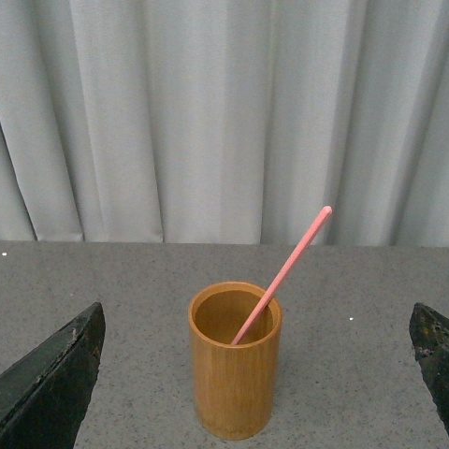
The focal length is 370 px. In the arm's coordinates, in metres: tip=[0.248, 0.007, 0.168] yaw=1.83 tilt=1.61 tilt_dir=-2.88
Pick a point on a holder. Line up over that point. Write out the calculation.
Holder: at (236, 374)
Going straight down, the gripper lands: below the image
Offset right in the image ≈ 0.000 m
Offset up in the image ≈ 0.136 m
Image right, in the arm's axes = (cos(yaw), sin(yaw)) = (cos(1.83), sin(1.83)) = (-0.256, 0.967)
Image up, in the arm's axes = (-sin(yaw), cos(yaw)) = (-0.967, -0.256)
Move = offset right × image right + offset up × image up = 0.000 × (-0.256, 0.967) + 0.136 × (-0.967, -0.256) = (-0.132, -0.035) m
Target = tip + move = (0.248, 0.007) + (-0.132, -0.035) = (0.116, -0.028) m
Length of the move = √((-0.132)² + (-0.035)²) = 0.137 m
Lined up before the move (within 0.02 m)? 0.137 ≥ 0.02, so no
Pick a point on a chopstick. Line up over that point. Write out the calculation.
Chopstick: at (282, 275)
Going straight down, the gripper lands: below the image
Offset right in the image ≈ 0.040 m
Offset up in the image ≈ 0.184 m
Image right, in the arm's axes = (cos(yaw), sin(yaw)) = (cos(1.83), sin(1.83)) = (-0.256, 0.967)
Image up, in the arm's axes = (-sin(yaw), cos(yaw)) = (-0.967, -0.256)
Move = offset right × image right + offset up × image up = 0.040 × (-0.256, 0.967) + 0.184 × (-0.967, -0.256) = (-0.188, -0.008) m
Target = tip + move = (0.248, 0.007) + (-0.188, -0.008) = (0.060, -0.001) m
Length of the move = √((-0.188)² + (-0.008)²) = 0.188 m
Lined up before the move (within 0.02 m)? 0.188 ≥ 0.02, so no
